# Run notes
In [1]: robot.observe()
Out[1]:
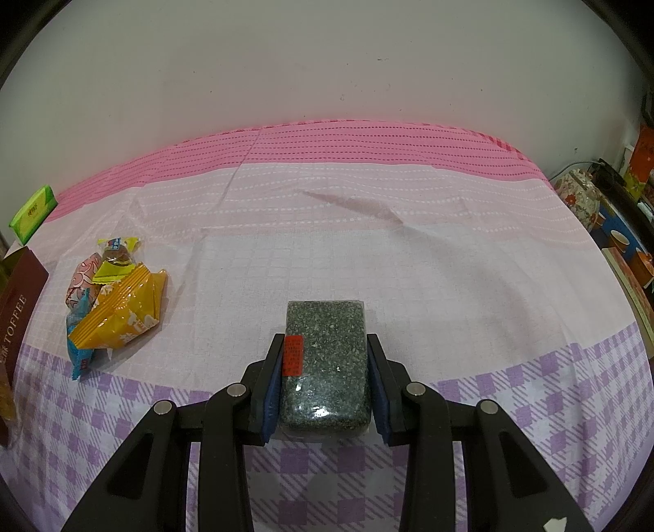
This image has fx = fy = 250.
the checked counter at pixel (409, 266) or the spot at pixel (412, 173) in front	The checked counter at pixel (409, 266).
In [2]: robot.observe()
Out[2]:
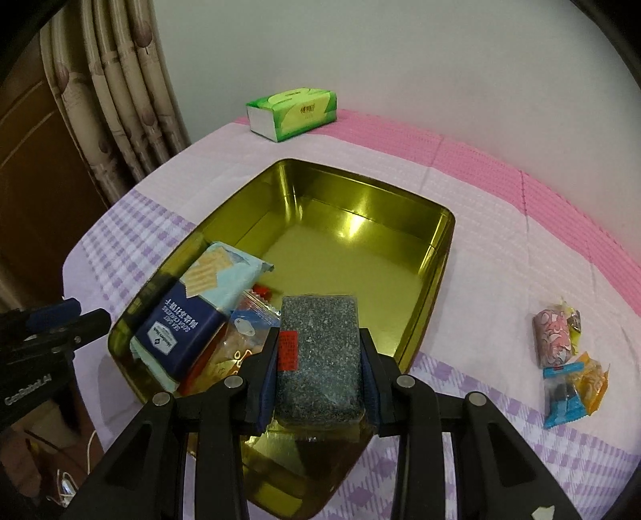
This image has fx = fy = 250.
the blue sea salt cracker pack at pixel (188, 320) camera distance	133 mm.
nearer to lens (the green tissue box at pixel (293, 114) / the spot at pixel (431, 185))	The spot at pixel (431, 185).
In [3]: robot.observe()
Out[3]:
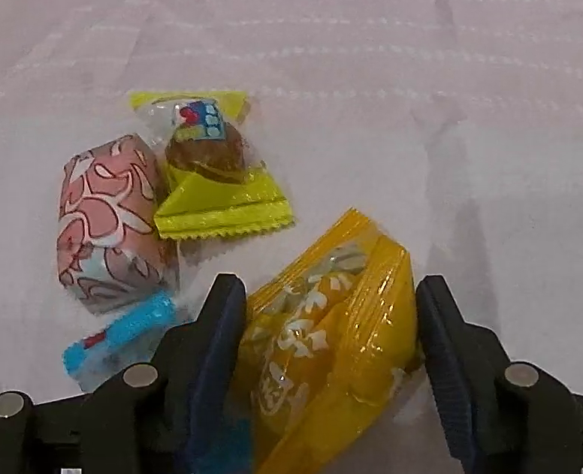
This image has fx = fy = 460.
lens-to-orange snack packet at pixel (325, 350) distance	97 mm.
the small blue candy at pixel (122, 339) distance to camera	114 mm.
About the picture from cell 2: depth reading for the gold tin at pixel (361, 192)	203 mm.
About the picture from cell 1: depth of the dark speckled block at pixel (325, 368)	91 mm.
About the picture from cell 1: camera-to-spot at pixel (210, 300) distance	138 mm.
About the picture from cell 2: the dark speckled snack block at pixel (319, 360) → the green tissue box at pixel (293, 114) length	351 mm.
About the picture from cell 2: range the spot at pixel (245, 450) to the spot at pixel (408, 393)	107 mm.
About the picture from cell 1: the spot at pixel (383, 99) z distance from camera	340 mm.
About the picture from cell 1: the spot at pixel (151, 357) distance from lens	117 mm.
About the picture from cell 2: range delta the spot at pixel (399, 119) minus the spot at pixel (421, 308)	245 mm.
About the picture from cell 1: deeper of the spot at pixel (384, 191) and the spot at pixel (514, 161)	The spot at pixel (514, 161).
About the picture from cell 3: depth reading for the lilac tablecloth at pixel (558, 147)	130 mm.
